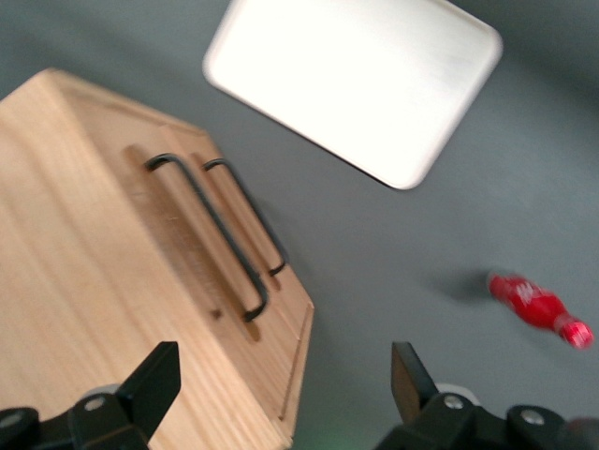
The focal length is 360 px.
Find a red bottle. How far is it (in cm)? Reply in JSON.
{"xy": [535, 304], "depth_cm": 46.8}
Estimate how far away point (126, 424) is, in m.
0.084
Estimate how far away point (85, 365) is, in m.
0.281
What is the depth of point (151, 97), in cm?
59.1
